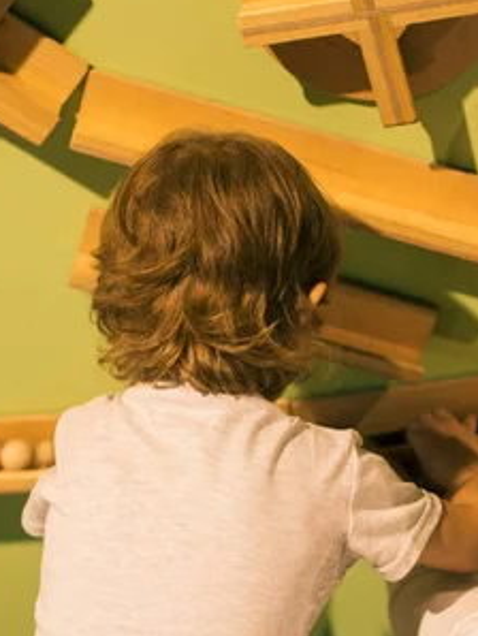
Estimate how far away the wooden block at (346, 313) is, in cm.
125.0
